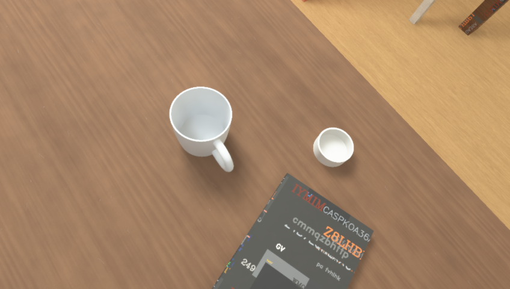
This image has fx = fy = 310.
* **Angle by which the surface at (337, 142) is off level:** 0 degrees
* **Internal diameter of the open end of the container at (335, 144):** 0.047 m
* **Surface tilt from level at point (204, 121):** 0 degrees
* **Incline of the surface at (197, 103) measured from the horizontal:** 85 degrees
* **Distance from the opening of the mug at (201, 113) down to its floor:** 0.060 m
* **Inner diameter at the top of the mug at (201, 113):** 0.069 m
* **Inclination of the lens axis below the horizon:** 66 degrees
